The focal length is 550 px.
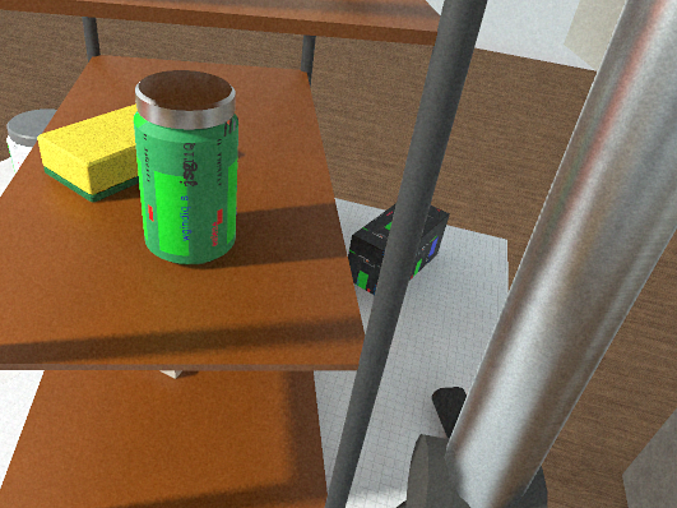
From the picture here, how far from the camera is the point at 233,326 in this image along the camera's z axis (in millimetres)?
330

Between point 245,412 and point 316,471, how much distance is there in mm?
84

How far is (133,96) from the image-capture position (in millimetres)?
564

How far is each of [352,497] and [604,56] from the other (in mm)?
380

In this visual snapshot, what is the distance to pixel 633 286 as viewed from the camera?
0.234m

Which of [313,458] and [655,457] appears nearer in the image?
[313,458]

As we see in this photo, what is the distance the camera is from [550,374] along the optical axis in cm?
26.1

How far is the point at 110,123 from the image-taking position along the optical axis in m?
0.441

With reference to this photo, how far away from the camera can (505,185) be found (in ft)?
9.116

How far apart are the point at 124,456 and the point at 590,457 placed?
148.4 cm

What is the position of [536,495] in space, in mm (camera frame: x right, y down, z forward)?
(116, 142, 331)

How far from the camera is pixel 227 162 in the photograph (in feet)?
1.088

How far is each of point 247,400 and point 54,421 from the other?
167 mm

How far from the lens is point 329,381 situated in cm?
55.1

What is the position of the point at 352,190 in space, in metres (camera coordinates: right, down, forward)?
(0.063, -0.290, 2.546)

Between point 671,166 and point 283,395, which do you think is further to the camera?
point 283,395

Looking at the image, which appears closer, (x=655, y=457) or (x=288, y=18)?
(x=288, y=18)
